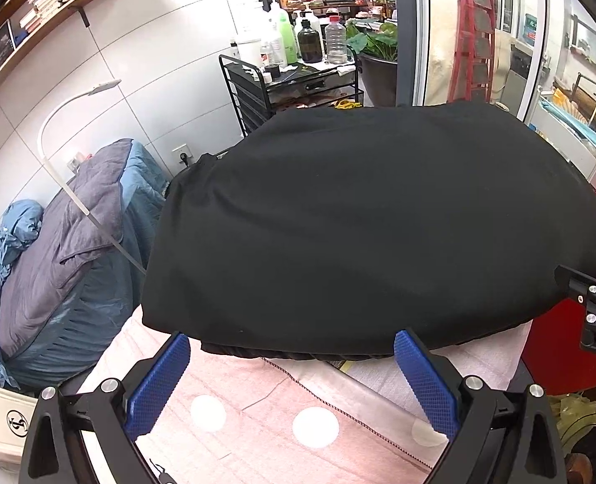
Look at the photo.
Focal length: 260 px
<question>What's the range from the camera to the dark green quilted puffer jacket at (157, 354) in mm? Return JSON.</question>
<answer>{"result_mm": null}</answer>
<question>What's the range from the camera to the black garment at (368, 235) in mm? Return JSON.</question>
<answer>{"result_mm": 180}</answer>
<question>Estimate the distance from the camera to the pink cloth at (276, 426). Measure in mm. Return JSON.</question>
<answer>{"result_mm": 310}</answer>
<question>Camera-to-pixel (301, 156) range in mm? Return JSON.</question>
<answer>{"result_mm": 237}</answer>
